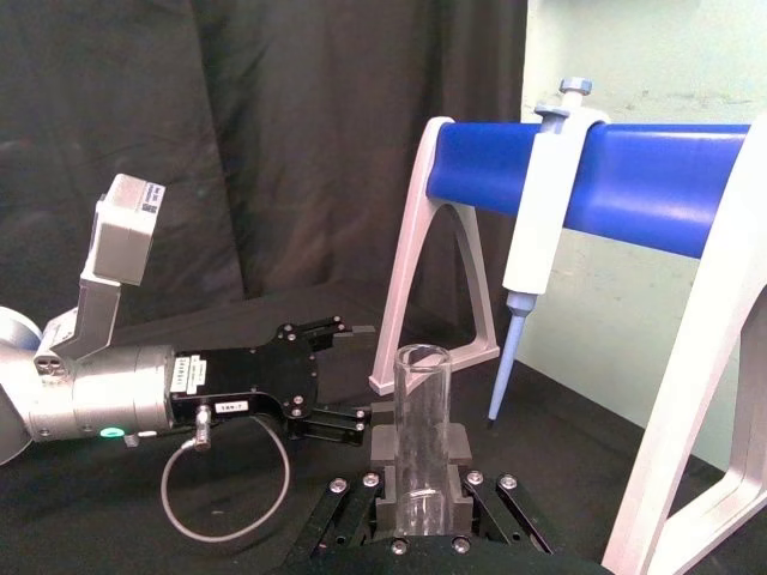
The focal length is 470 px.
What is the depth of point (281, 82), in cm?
69.2
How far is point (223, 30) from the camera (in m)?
0.63
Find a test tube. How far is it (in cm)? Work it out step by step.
Location: (424, 443)
Endpoints: (397, 440), (446, 439)
Size in pixels = √((446 - 397)² + (440 - 439)²) = 49 px
Physical size ≈ 1.4 cm
Depth = focal length · physical size / size in pixels = 470 · 1.4 / 49 = 13.4 cm
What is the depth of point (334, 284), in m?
0.81
